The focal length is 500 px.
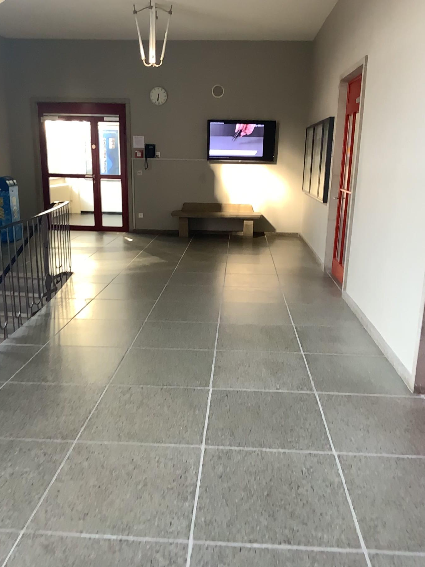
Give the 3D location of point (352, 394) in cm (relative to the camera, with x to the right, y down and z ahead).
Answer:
(91, 72, 325)

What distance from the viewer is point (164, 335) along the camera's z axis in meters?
4.26

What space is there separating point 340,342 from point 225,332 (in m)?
0.97

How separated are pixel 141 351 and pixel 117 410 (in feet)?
3.01

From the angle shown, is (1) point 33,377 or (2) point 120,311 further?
(2) point 120,311

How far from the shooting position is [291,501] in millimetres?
2248

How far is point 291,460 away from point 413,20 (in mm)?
3125

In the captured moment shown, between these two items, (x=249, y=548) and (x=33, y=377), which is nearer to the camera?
(x=249, y=548)

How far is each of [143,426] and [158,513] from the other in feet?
2.37

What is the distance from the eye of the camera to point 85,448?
2.62 m

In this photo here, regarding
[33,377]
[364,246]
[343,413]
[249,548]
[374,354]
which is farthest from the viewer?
[364,246]

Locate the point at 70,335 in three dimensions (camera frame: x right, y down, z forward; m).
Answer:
(-1.19, 0.44, 4.21)

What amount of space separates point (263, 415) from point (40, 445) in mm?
1263

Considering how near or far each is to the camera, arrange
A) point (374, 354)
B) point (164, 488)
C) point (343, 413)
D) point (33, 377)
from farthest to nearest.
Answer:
point (374, 354), point (33, 377), point (343, 413), point (164, 488)

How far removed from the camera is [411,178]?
3506mm

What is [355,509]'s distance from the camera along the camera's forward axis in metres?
2.20

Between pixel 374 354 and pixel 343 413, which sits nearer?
pixel 343 413

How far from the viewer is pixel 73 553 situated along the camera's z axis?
1937 millimetres

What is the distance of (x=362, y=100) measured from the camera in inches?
192

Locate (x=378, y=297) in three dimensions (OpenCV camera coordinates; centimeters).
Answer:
(139, 12, 419)

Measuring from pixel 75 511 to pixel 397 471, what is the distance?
154 cm

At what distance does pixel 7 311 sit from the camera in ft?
13.8

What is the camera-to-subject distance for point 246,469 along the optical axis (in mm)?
2471
